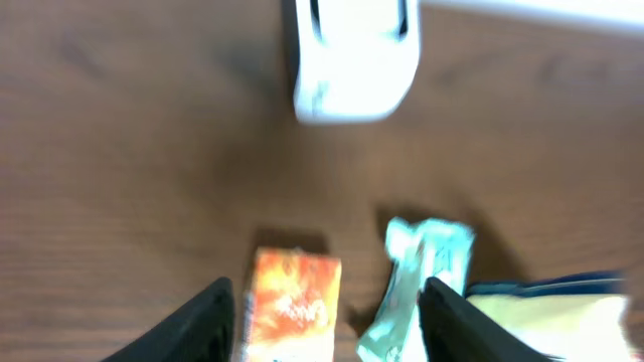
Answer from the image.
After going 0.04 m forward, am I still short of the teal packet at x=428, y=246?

Yep

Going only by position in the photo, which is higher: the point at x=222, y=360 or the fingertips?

In the photo, the fingertips appear higher than the point at x=222, y=360.

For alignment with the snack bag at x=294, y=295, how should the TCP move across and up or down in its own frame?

The gripper should go 0.017 m left and 0.072 m down.

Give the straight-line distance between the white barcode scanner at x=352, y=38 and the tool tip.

I estimate 0.171 m.

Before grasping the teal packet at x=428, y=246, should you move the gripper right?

Yep

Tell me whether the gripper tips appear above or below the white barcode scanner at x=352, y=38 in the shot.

The gripper tips appear below the white barcode scanner at x=352, y=38 in the shot.

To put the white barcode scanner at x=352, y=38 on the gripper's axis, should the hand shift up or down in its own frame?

Shift up.

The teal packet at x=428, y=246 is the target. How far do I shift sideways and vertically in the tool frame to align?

It's 0.070 m right and 0.063 m down.

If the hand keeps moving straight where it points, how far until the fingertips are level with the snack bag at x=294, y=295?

The snack bag at x=294, y=295: 0.072 m.

